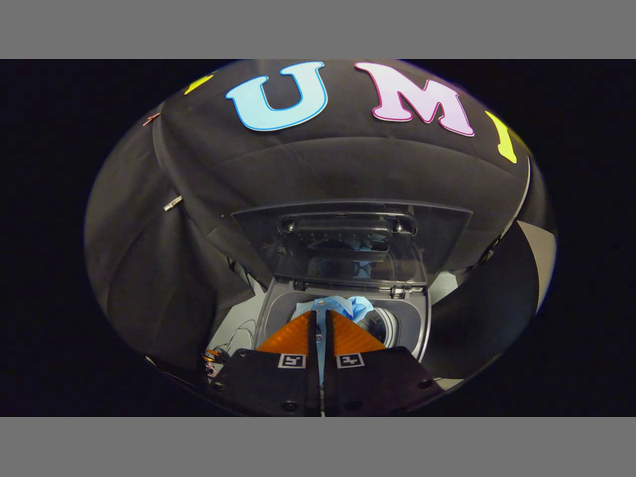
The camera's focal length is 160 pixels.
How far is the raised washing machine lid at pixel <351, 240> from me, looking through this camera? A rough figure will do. 209 mm
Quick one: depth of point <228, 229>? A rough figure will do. 736 mm
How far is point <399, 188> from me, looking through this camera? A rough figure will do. 437 mm
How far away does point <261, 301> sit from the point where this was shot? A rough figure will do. 1210 mm
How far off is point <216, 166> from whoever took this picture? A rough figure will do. 438 mm
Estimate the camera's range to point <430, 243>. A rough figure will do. 180 mm
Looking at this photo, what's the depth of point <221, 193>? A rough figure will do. 541 mm
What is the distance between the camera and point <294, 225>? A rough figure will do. 214 mm
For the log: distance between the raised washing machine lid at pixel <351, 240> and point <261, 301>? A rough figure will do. 1265 mm
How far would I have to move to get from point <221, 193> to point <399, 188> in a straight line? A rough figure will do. 662 mm
